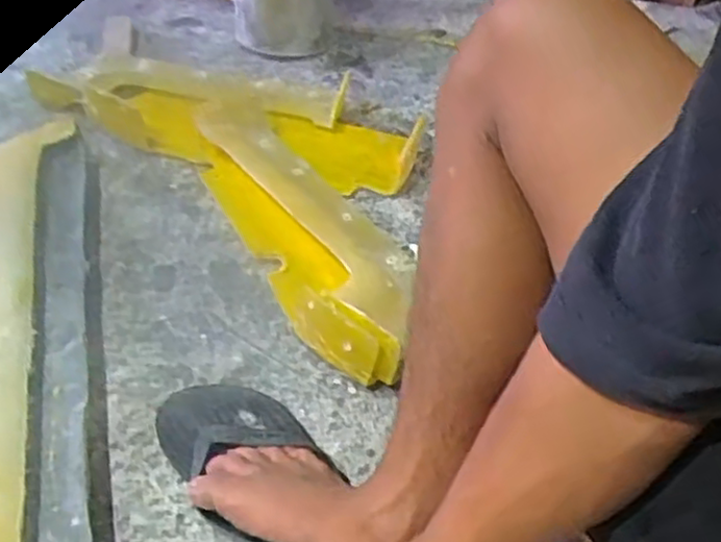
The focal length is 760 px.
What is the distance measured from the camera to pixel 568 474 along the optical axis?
15.51 inches

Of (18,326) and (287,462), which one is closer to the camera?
(287,462)

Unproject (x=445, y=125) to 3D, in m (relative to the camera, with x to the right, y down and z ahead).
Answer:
(0.056, -0.096, 0.504)

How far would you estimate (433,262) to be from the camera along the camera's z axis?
20.75 inches

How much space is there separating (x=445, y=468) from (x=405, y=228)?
0.479 meters

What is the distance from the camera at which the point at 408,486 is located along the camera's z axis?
54.8 cm

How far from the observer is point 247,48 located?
1.284m

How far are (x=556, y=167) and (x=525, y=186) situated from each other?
25mm

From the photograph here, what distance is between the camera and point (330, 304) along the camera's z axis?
761 millimetres

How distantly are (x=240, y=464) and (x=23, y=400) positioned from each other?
0.215m

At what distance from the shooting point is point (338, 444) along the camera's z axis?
737mm

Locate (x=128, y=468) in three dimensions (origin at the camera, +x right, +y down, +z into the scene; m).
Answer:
(-0.214, 0.182, 0.703)

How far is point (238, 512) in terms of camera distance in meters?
0.621

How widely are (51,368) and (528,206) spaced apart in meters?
0.498

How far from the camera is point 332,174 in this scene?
1.021m

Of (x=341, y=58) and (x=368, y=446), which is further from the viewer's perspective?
(x=341, y=58)

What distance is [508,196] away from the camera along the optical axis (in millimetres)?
526

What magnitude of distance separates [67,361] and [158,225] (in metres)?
0.246

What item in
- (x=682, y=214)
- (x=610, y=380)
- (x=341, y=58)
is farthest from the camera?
(x=341, y=58)

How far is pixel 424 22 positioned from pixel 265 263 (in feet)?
2.420

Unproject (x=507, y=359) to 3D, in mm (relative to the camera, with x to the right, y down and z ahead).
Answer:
(104, 62, 538)

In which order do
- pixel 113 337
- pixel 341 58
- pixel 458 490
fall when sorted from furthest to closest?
pixel 341 58 → pixel 113 337 → pixel 458 490

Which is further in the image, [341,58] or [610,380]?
[341,58]
